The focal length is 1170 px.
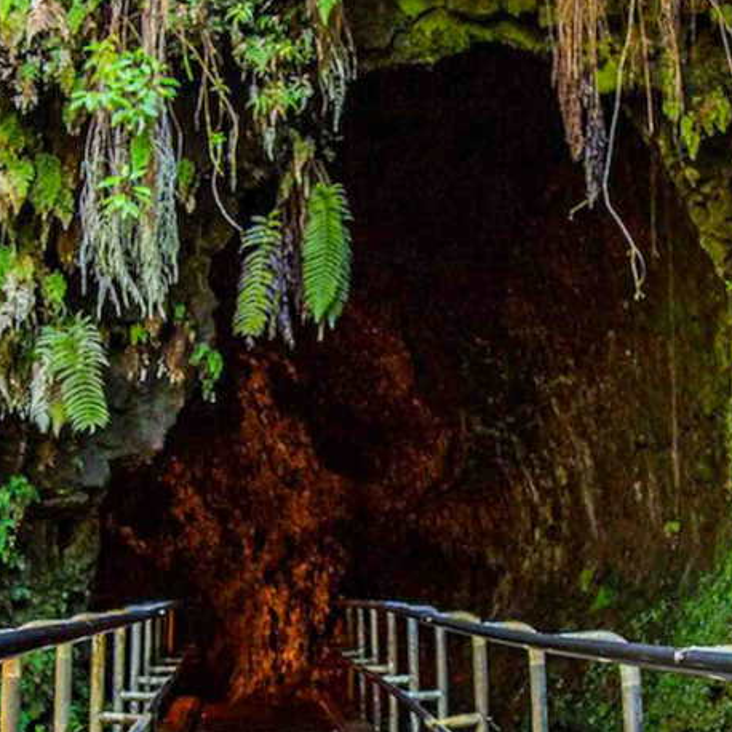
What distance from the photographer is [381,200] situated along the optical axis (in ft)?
32.8

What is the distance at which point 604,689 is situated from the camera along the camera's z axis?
7749 millimetres

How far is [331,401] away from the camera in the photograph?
14.7 m

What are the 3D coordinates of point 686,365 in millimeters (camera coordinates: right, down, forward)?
(2007, 15, 7527)

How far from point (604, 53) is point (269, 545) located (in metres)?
11.0

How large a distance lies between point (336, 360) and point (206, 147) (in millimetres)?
7023

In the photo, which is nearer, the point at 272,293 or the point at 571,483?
the point at 272,293

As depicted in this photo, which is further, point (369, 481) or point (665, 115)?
point (369, 481)

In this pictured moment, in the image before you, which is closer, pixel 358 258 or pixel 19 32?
pixel 19 32

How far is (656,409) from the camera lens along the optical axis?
7977 millimetres

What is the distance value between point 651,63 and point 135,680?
4.58 meters

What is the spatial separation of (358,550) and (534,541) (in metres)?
5.53

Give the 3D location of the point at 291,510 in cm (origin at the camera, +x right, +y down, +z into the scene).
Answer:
(-107, 208, 1649)

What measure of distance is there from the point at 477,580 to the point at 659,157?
5.92m

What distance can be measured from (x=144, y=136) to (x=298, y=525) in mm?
10817

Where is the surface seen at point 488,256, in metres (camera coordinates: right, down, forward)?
(1.02, -0.90, 10.11)

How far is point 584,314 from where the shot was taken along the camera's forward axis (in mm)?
8910

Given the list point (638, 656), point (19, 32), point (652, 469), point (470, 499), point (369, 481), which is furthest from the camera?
point (369, 481)

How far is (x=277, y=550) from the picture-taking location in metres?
16.5

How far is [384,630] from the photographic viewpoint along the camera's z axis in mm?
12506

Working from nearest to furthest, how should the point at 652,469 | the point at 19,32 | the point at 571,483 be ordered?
the point at 19,32
the point at 652,469
the point at 571,483

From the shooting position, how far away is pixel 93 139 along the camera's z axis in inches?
245

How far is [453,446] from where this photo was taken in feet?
40.8
